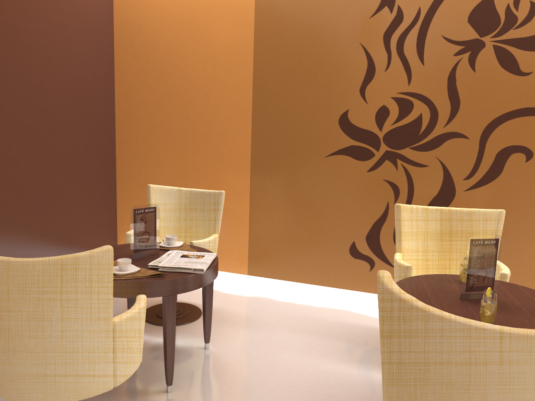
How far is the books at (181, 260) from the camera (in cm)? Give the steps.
Edges: (147, 265), (215, 254)
Actual span ≈ 41.9 cm
Span in the image = √((215 − 147)² + (265 − 254)²) = 69 px
Focal length ≈ 460 px
Distance from the camera = focal length × actual span ÷ span in the image = 460 × 41.9 ÷ 69 = 279.3 cm
